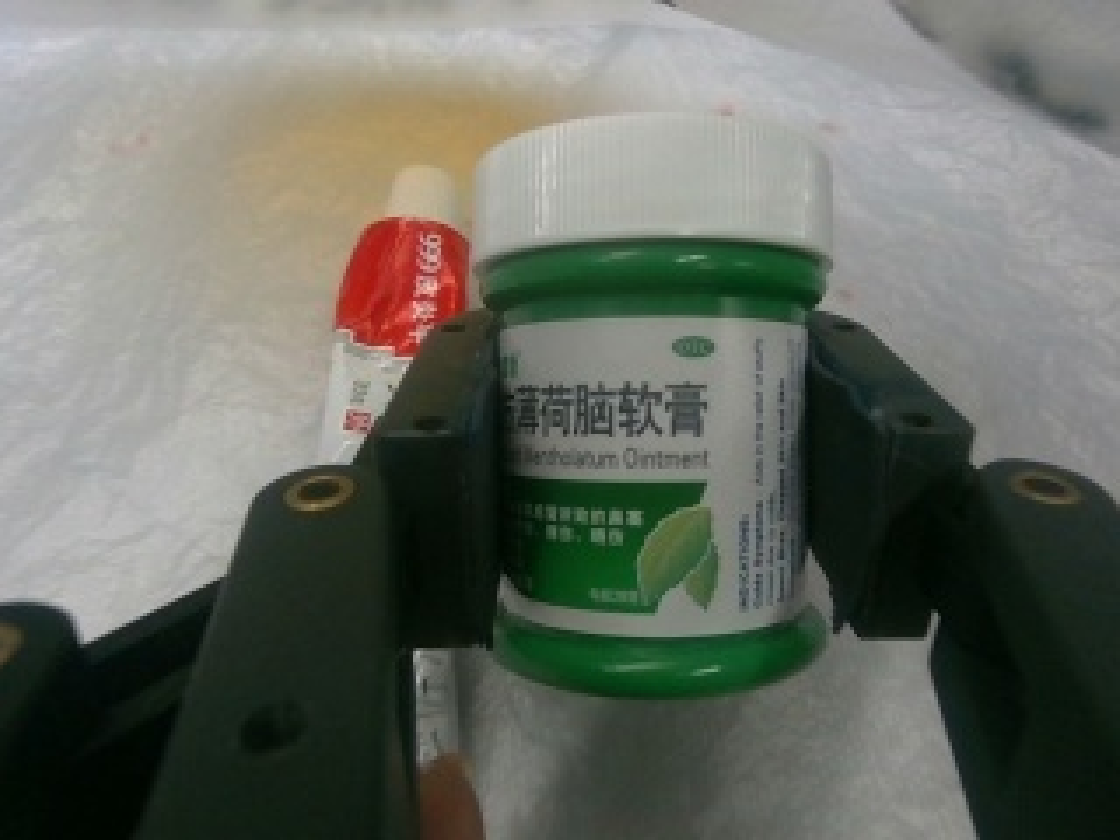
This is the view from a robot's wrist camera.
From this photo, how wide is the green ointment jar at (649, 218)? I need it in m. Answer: 0.036 m.
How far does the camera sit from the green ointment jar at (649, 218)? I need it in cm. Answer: 8.0 cm.
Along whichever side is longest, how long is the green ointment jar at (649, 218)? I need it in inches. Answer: 2.5 in.
